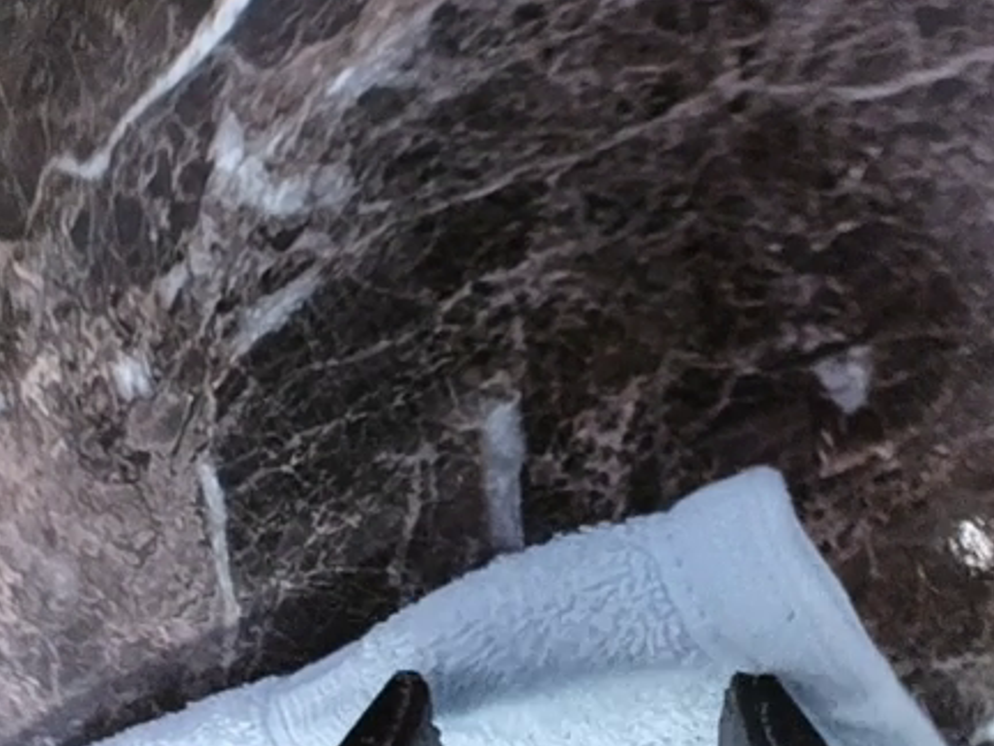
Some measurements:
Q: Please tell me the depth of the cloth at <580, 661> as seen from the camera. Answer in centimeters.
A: 10.2 cm
